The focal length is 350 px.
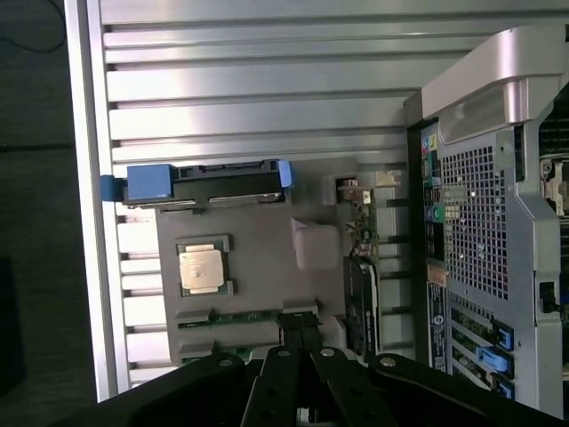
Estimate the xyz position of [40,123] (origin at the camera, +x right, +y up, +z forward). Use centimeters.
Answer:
(-83.3, 32.3, 118.5)

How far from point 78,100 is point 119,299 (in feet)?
0.700

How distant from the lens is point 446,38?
0.378m

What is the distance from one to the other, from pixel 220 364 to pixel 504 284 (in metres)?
0.229

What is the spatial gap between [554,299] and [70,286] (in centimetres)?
135.6

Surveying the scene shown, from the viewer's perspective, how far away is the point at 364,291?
30.0 centimetres

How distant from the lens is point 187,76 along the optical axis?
0.368 metres

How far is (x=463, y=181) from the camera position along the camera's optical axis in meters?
0.291

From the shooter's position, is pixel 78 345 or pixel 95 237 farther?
pixel 78 345

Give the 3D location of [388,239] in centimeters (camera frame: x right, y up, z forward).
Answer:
(11.5, -2.4, 38.5)

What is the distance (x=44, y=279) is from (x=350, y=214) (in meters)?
1.249

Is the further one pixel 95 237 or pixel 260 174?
pixel 95 237

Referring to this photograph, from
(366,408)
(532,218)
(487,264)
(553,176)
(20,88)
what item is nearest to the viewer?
(366,408)

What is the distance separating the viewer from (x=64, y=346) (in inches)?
47.80

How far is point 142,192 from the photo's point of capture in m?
0.212

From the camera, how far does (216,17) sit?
14.45 inches

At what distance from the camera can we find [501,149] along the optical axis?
0.781 feet

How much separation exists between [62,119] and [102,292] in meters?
1.073

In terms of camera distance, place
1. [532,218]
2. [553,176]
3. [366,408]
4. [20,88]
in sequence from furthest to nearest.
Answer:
[20,88], [553,176], [532,218], [366,408]

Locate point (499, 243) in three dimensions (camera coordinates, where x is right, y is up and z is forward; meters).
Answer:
(0.156, -0.019, 0.251)

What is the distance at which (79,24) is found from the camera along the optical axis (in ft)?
1.175

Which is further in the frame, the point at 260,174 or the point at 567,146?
the point at 567,146

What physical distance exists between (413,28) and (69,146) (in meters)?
1.193
